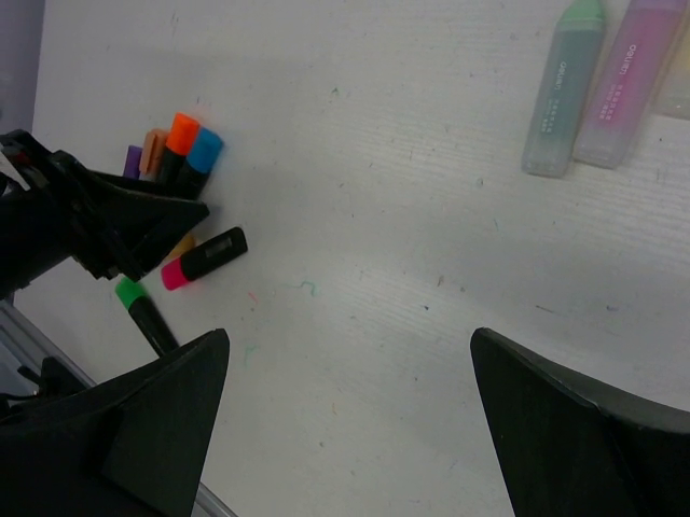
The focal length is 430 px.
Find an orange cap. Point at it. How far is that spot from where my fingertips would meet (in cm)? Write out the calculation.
Where the fingertips would meet: pixel (349, 316), depth ~ 14.9 cm
Orange cap: pixel (185, 128), depth ~ 38.7 cm
Ahead = object depth - fingertip depth = 38.7 - 14.9 = 23.8 cm
Right of the fingertips ~ -15.3 cm
Down from the fingertips ~ -14.3 cm
Straight-line distance = sqrt(ahead**2 + right**2 + down**2) = sqrt(23.8**2 + (-15.3)**2 + (-14.3)**2) = 31.7 cm
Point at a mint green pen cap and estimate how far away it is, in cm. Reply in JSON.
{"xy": [127, 295], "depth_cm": 44.1}
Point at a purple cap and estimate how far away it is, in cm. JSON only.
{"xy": [133, 161], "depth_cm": 42.9}
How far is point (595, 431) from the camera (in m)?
0.072
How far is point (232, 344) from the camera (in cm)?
37.8
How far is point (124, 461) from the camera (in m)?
0.082
